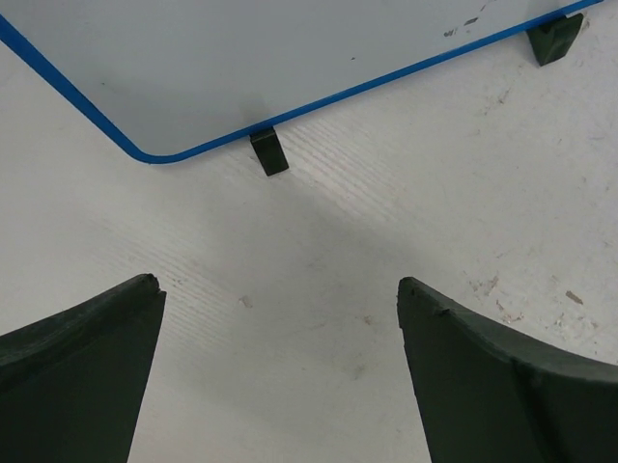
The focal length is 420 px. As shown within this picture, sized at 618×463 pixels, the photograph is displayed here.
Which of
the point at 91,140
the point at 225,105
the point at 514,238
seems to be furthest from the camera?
the point at 514,238

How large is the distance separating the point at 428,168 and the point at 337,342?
0.11m

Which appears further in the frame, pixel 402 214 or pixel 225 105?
pixel 402 214

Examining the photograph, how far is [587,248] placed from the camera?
0.25 m

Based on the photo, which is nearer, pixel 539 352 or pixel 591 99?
pixel 539 352

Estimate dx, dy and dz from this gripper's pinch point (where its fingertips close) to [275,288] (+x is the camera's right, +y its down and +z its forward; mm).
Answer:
(-8, 14, 91)

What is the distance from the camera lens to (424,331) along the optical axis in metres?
0.12

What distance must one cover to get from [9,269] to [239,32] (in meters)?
0.19

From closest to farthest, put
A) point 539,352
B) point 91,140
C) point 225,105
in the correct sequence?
1. point 539,352
2. point 225,105
3. point 91,140

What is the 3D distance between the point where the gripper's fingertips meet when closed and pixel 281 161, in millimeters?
91

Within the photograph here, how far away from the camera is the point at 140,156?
197mm

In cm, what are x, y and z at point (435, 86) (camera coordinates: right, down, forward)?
(7.0, -8.0, 23.4)

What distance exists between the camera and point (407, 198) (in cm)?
23.9

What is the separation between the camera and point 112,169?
22.6 cm

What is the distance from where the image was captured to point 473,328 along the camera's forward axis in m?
0.10

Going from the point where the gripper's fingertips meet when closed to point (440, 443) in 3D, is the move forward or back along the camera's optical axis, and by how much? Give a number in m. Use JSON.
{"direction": "back", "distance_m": 0.044}

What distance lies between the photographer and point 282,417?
0.25 metres

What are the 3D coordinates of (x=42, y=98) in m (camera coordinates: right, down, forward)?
(-0.145, -0.072, 0.220)

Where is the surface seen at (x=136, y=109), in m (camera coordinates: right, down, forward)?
(-0.070, -0.050, 0.167)

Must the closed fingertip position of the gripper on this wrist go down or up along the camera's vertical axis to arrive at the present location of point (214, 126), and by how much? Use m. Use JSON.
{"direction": "up", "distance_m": 0.069}

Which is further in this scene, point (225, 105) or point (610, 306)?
point (610, 306)

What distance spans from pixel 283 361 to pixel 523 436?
0.620 ft

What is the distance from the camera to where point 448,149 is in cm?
23.8

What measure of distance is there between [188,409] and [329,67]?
205mm

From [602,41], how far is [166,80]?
0.24 m

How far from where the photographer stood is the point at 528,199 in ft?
0.80

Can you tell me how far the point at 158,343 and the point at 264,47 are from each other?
0.17 m
